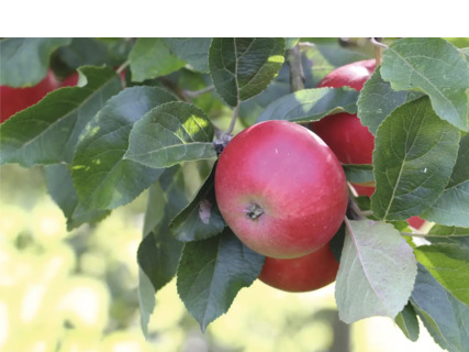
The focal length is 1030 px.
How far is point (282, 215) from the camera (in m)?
0.51
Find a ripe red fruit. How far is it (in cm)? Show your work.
Position in the image: (280, 189)
Opposite edges: (242, 131), (319, 248)
Apparent size = √((319 − 242)² + (248 − 131)²) = 140 px
True size ≈ 7.0 cm
Distance from the camera = focal length × true size / apparent size = 1030 × 7.0 / 140 = 51.5 cm
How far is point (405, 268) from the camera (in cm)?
49.4
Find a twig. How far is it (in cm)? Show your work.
Position in the image: (296, 69)
Opposite edges: (293, 46), (298, 89)
Apparent size = √((298 − 293)² + (89 − 46)²) = 43 px
True size ≈ 2.7 cm
Distance from the camera = focal length × true size / apparent size = 1030 × 2.7 / 43 = 64.7 cm
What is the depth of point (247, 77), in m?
0.55
